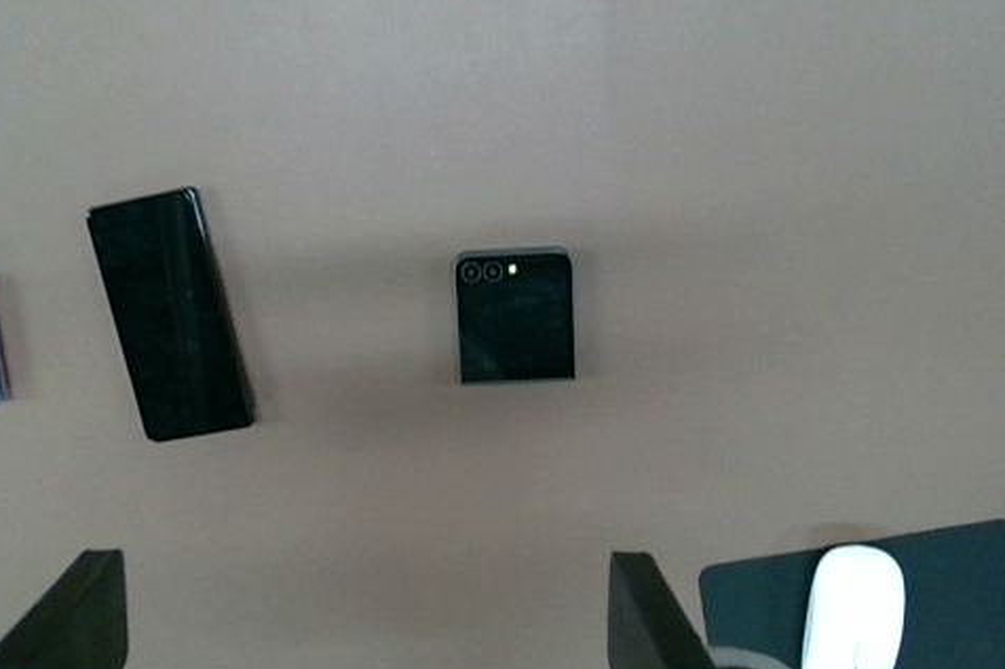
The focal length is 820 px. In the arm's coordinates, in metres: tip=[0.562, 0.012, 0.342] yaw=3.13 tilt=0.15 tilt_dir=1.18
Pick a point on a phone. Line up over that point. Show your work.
Phone: pixel (153, 243)
Spot straight below the gripper: (434, 235)
Gap right in the image ≈ -0.174 m
Gap up in the image ≈ -0.001 m
Image right, in the arm's axes = (cos(yaw), sin(yaw)) = (cos(3.13), sin(3.13)) = (-1.000, 0.012)
Image up, in the arm's axes = (-sin(yaw), cos(yaw)) = (-0.012, -1.000)
Move = gap right · image right + gap up · image up = -0.174 · (-1.000, 0.012) + (-0.001) · (-0.012, -1.000) = (0.174, -0.001) m
Goal = tip + move = (0.562, 0.012) + (0.174, -0.001) = (0.736, 0.011) m
Length of the move = √(0.174² + (-0.001)²) = 0.174 m
Lined up to begin with (within 0.02 m)? 0.174 ≥ 0.02, so no
